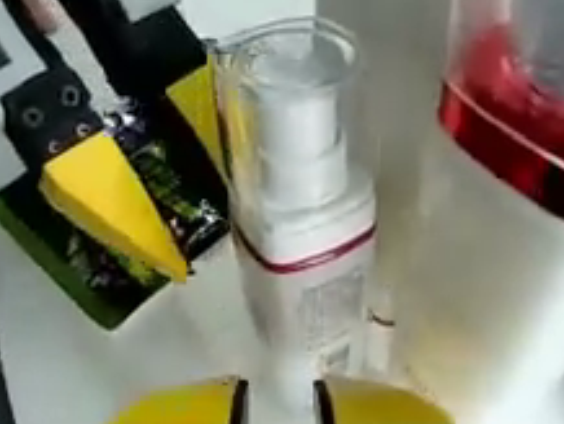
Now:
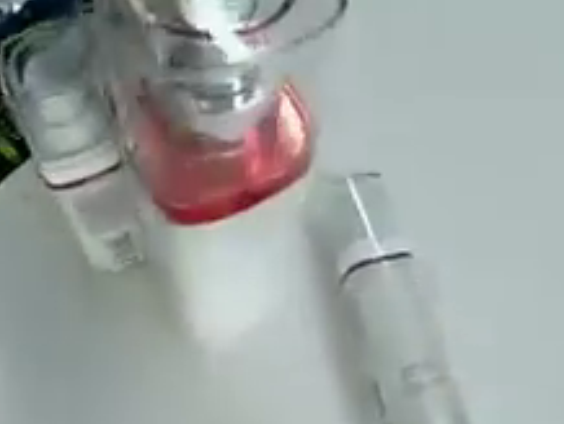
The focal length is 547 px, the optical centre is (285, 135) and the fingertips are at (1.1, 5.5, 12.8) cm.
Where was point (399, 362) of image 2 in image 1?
out of view
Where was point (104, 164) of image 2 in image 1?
[349, 232]
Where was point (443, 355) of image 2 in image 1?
out of view
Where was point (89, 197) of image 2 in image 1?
[315, 287]
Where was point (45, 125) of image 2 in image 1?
[289, 157]
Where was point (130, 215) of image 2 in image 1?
[357, 320]
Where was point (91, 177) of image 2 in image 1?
[326, 254]
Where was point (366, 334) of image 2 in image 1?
out of view
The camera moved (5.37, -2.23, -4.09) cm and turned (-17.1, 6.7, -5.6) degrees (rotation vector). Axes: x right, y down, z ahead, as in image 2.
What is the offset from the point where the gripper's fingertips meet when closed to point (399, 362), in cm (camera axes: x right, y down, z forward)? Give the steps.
Match in image 1: out of view, so can't triangulate
Depth by eye ~ 18.4 cm
Right of the camera ~ 4.1 cm
Down from the camera ~ 8.3 cm
Offset = (right, down, depth) - fingertips = (4.1, 8.3, 18.4) - (1.1, 5.5, 12.8) = (3.0, 2.8, 5.6) cm
Between the fingers? no
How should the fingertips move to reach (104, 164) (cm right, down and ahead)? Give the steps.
Match in image 1: (349, 232)
Lens distortion: small
Corrected for the turn = (349, 232) rotated by (17.1, -6.7, 5.6) degrees = (282, 70)
Shift in x = 282 - 104 = 178 px
Pixels from centre = 282 - 285 = -3 px
Depth = (focal length * move right - pixels from centre * move ahead) / shift = (547 * 5.37 - (-3) * (-4.09)) / 178 = (2937.39 - 12.27) / 178 = 2925.12 / 178 = 16.4 cm
Right of the camera ~ -5.7 cm
Down from the camera ~ 0.9 cm
Offset = (right, down, depth) - fingertips = (-5.7, 0.9, 16.4) - (1.1, 5.5, 12.8) = (-6.8, -4.6, 3.6) cm
Between the fingers? no
